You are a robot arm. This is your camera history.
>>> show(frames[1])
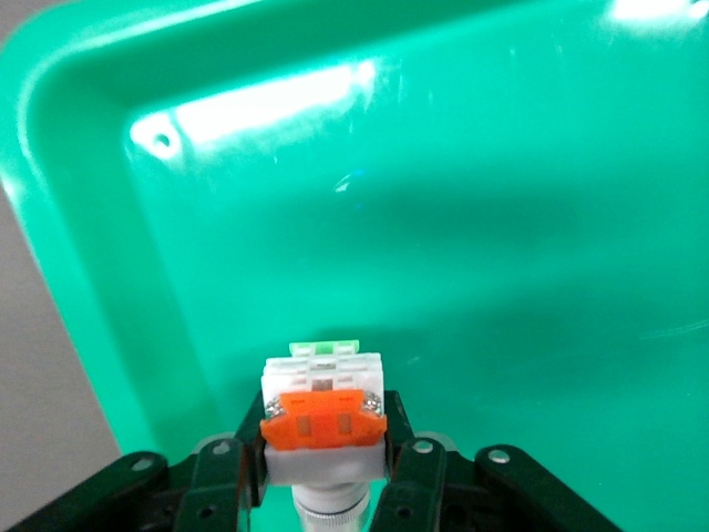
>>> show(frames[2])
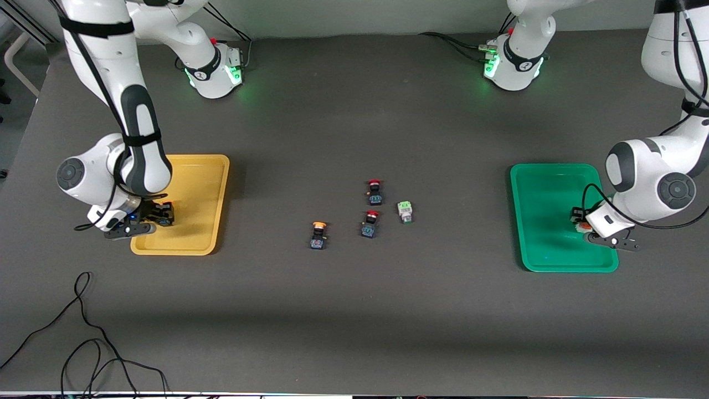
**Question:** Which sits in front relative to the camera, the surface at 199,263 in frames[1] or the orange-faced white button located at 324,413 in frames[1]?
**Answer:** the orange-faced white button located at 324,413 in frames[1]

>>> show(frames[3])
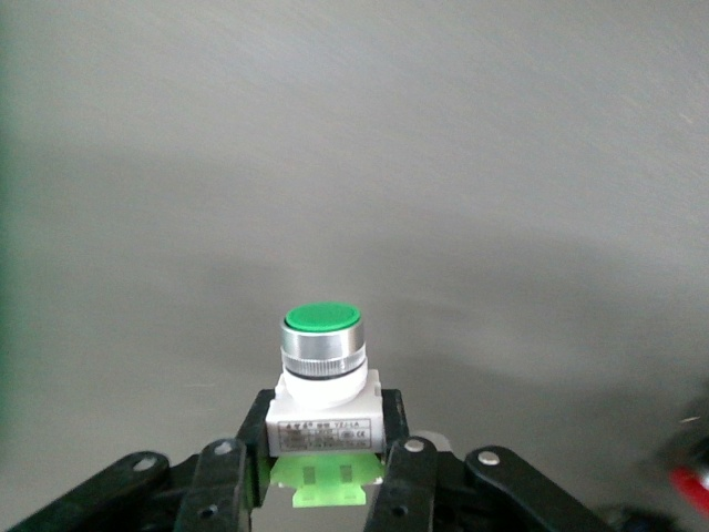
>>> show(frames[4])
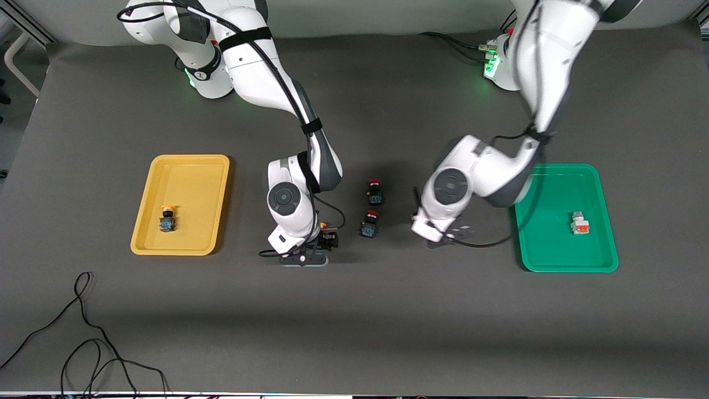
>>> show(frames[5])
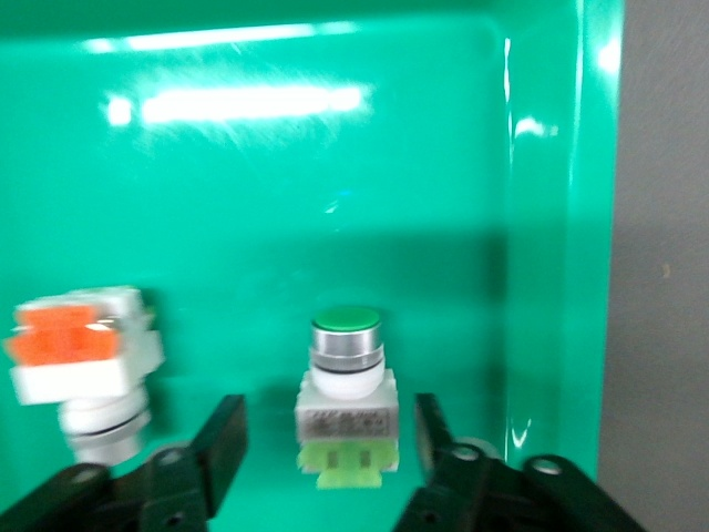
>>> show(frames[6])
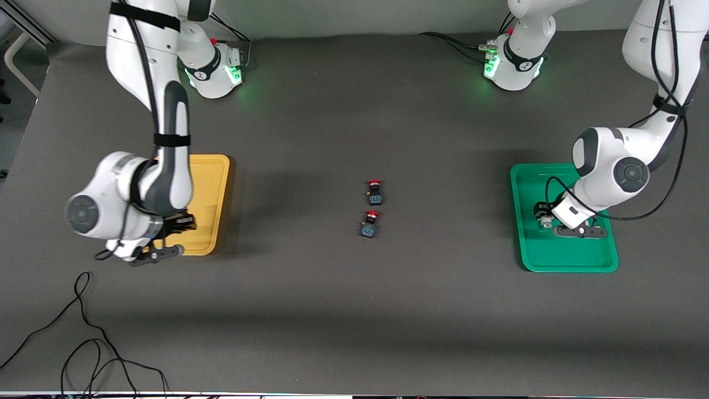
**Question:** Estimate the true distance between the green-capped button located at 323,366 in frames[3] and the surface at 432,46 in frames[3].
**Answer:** 148 millimeters

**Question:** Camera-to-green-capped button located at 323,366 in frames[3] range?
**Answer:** 133 millimeters

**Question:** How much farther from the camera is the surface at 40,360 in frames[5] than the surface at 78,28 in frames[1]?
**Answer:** 28 millimeters

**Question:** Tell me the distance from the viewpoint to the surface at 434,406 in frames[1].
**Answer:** 177 millimeters

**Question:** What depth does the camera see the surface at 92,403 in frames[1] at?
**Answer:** 183 millimeters

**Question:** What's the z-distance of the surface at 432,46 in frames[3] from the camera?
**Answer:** 191 millimeters

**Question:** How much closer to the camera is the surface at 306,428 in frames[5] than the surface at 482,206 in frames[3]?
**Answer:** 54 millimeters

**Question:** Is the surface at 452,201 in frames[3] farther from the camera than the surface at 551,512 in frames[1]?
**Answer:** yes

